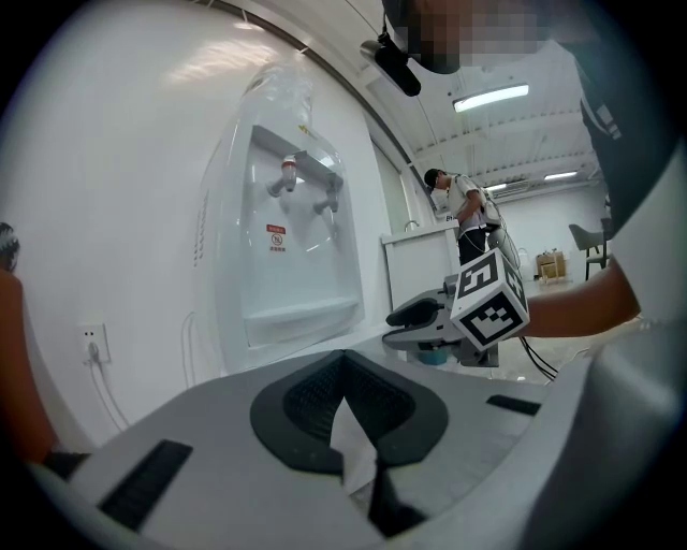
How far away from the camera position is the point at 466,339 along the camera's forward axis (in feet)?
0.487

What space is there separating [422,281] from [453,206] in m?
0.849

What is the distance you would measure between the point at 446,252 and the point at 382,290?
452mm

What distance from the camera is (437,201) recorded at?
13.786 feet

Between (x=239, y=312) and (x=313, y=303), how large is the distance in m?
0.132

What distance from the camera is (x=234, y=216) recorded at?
16.0 centimetres

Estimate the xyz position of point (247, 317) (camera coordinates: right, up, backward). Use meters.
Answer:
(-0.101, -0.050, -0.158)

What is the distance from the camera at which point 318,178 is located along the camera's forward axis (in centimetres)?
33.0

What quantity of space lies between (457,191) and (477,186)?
173 millimetres

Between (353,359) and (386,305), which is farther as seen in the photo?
(386,305)

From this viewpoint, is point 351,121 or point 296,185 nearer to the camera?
point 296,185

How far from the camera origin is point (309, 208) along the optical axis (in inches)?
12.03

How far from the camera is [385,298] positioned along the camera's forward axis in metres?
1.033

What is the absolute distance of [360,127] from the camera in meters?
1.326

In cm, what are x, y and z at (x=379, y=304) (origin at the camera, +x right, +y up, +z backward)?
(23.4, -20.0, -95.2)

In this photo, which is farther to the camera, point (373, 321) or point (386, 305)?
point (386, 305)

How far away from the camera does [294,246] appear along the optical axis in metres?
0.262

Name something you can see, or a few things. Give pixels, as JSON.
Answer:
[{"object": "water dispenser", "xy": [284, 247]}]
